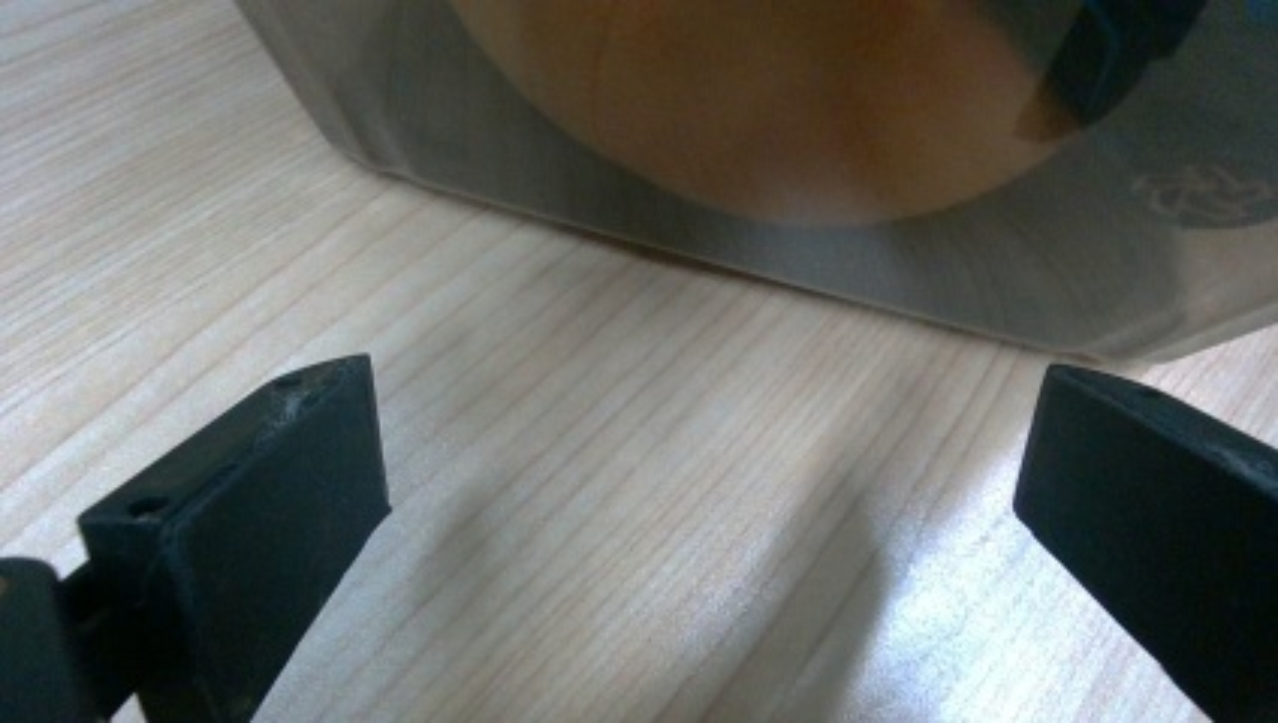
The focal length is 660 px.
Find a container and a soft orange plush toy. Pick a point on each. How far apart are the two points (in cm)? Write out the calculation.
Container: pixel (987, 167), depth ≈ 7.7 cm
Soft orange plush toy: pixel (809, 112), depth ≈ 7.7 cm
Offset in the image plane ≈ 2.2 cm
Depth offset = 7.7 - 7.7 = 0.0 cm
Distance = √(offset in the image plane² + depth offset²) = √(2.2² + 0.0²) = 2.2 cm
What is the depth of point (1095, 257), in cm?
10.0
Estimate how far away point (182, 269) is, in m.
0.127
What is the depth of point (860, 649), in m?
0.109
